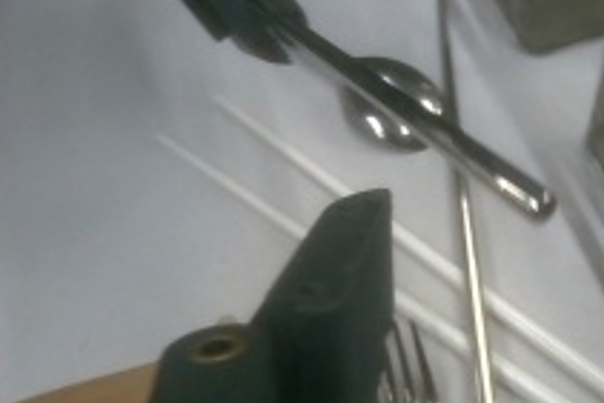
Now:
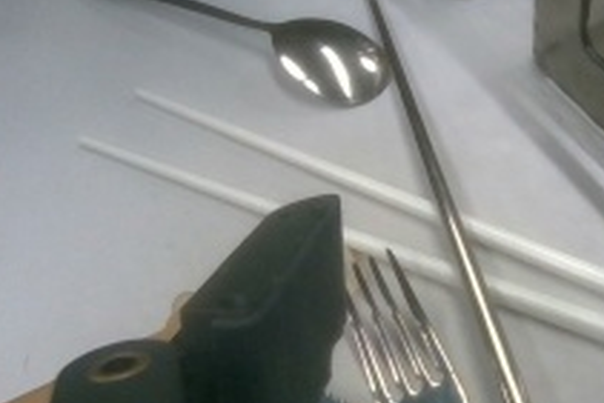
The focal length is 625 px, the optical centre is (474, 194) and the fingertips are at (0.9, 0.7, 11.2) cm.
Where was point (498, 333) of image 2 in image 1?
out of view
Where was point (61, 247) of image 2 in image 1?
[129, 241]
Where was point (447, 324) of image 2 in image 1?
[452, 391]
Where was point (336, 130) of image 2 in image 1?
[388, 174]
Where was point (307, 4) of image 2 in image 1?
[386, 34]
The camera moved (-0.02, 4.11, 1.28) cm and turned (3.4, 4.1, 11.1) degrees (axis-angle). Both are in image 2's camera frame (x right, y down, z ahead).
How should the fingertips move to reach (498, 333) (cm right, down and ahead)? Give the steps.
In image 1: out of view, so can't triangulate
Depth by eye ≈ 19.0 cm
Right of the camera = (x - centre x) · depth / focal length = (498 - 474) · 19.0 / 625 = 0.7 cm
Down from the camera = (y - centre y) · depth / focal length = (333 - 194) · 19.0 / 625 = 4.2 cm
Offset = (right, down, depth) - fingertips = (0.7, 4.2, 19.0) - (0.9, 0.7, 11.2) = (-0.2, 3.5, 7.8) cm
Between the fingers? no
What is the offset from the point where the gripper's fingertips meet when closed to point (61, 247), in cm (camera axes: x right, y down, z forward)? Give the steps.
In image 1: (129, 241)
Lens distortion: small
With the camera's turn undone = (129, 241) rotated by (-3.4, -4.1, -11.1) degrees = (85, 355)
Disparity in y = 355 - 247 = 108 px
Pixels from centre = 355 - 194 = 161 px
Depth = (focal length · move down - pixels from centre · move ahead) / disparity = (625 · 4.11 - 161 · 1.28) / 108 = (2568.75 - 206.08) / 108 = 2362.67 / 108 = 21.9 cm
Right of the camera = (x - centre x) · depth / focal length = (61 - 474) · 21.9 / 625 = -14.5 cm
Down from the camera = (y - centre y) · depth / focal length = (247 - 194) · 21.9 / 625 = 1.9 cm
Offset = (right, down, depth) - fingertips = (-14.5, 1.9, 21.9) - (0.9, 0.7, 11.2) = (-15.4, 1.2, 10.7) cm
Between the fingers? no
